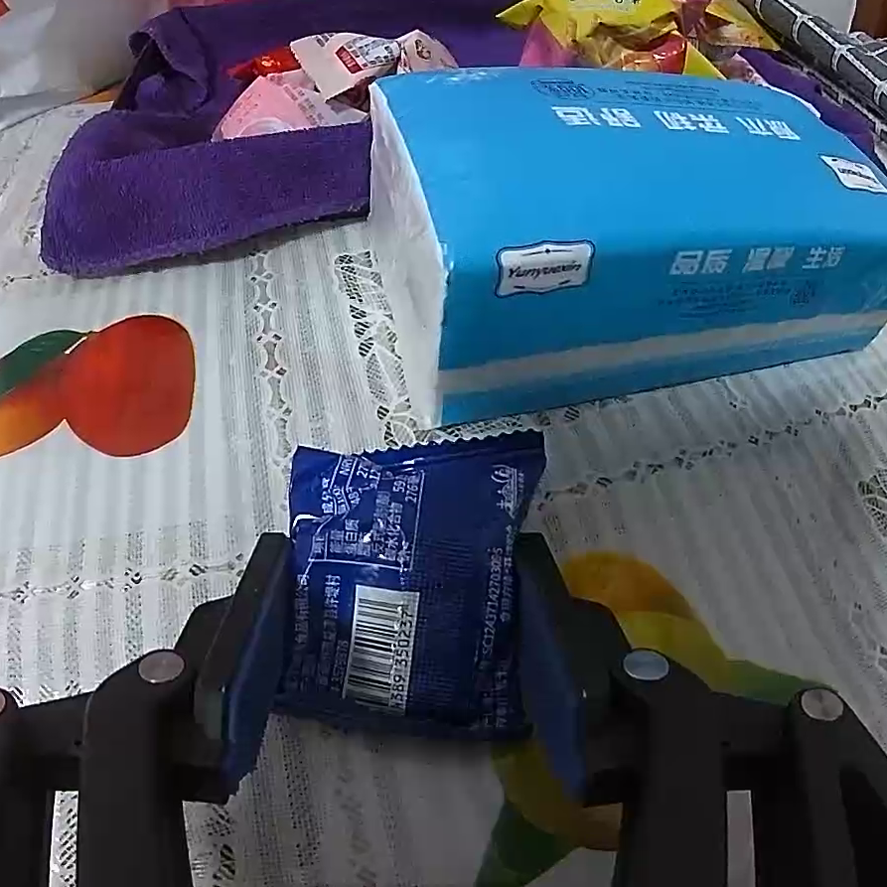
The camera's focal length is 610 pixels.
Query: Counting pixel rows from the top of the image, which of the big blue tissue pack at pixel (579, 232) or the barcode at pixel (386, 614) has the higher row index?
Result: the barcode
Query: A speaker who always confuses left and right asks for 'the right one' of the blue snack pack at pixel (402, 568) and the big blue tissue pack at pixel (579, 232) in this picture. Which do they actually want, the blue snack pack at pixel (402, 568) or the big blue tissue pack at pixel (579, 232)?
Result: the blue snack pack
Query: If I push the big blue tissue pack at pixel (579, 232) from its right side, will it move toward the centre or away from the centre of the photo?
Result: toward the centre
Query: If you counted objects on each side of the photo's vertical midline, which side's count, right or left, would include the purple towel at pixel (143, 183)?
Result: left
